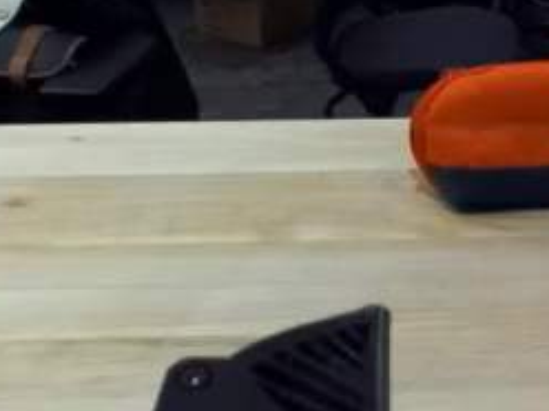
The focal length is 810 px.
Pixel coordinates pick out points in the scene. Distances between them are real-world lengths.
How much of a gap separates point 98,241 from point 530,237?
282mm

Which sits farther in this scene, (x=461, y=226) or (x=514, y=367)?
(x=461, y=226)

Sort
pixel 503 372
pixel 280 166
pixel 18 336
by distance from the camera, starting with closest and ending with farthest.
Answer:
pixel 503 372
pixel 18 336
pixel 280 166

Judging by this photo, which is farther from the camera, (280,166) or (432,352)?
(280,166)

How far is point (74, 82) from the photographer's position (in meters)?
1.212

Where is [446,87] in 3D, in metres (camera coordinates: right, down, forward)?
(0.112, -0.077, 0.521)

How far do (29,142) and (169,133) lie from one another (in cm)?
10.9

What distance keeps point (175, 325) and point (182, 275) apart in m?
0.047

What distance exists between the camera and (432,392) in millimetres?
406

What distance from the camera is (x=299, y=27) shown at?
114.98 inches

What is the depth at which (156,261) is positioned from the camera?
0.524m

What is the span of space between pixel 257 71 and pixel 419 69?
0.994 metres

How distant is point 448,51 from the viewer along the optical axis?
5.959ft

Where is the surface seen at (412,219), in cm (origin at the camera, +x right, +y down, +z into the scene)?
(9.4, 1.0, 53.7)

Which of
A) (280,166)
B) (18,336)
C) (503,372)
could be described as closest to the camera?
(503,372)

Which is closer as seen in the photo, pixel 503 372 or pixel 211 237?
pixel 503 372

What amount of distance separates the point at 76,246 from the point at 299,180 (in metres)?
0.159

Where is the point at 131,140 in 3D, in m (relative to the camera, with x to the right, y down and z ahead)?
(-0.110, -0.051, 0.666)

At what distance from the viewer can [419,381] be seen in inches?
16.29

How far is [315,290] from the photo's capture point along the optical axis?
1.589 feet

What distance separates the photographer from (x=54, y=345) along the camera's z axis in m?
0.467

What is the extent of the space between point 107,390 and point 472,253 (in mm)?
232

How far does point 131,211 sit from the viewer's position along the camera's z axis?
1.890ft
